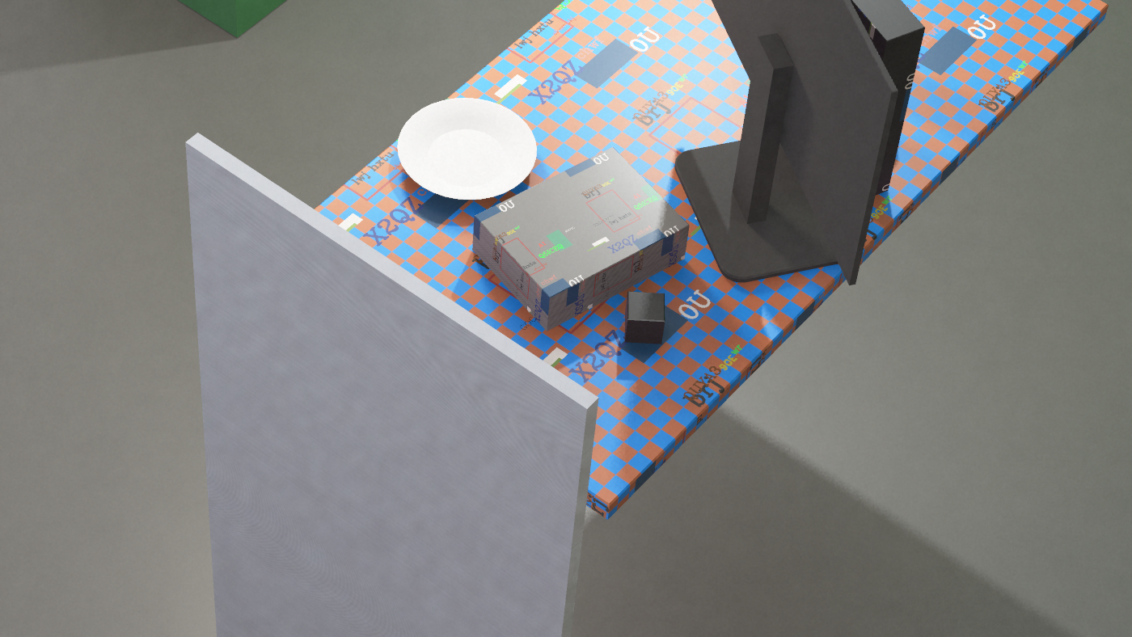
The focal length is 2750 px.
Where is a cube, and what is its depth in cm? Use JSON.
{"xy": [644, 318], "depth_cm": 323.4}
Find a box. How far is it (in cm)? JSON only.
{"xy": [580, 238], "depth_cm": 328.2}
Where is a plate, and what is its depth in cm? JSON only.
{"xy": [466, 149], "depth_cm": 344.4}
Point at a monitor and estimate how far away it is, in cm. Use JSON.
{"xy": [819, 131], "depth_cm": 314.7}
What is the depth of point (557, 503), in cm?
301.2
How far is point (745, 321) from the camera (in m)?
3.298
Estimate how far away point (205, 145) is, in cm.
306.0
